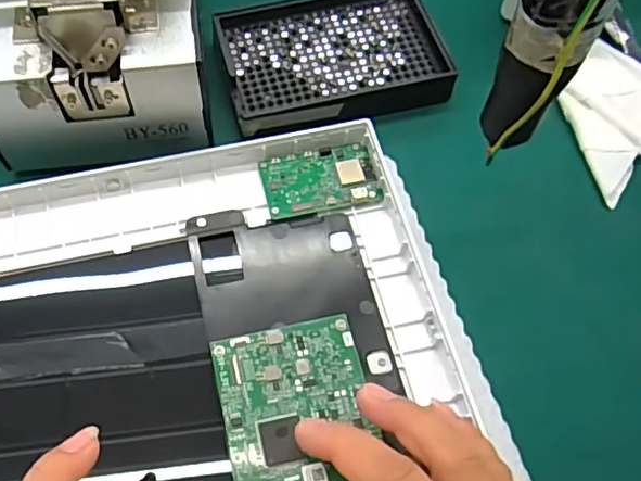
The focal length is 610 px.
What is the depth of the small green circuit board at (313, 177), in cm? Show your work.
Opposite edges: (264, 192), (377, 171)
Physical size ~ 6.5 cm
Size in pixels = sqrt((377 - 264)**2 + (192 - 171)**2) = 115 px
Distance from the camera = focal length * physical size / size in pixels = 610 * 6.5 / 115 = 34.5 cm
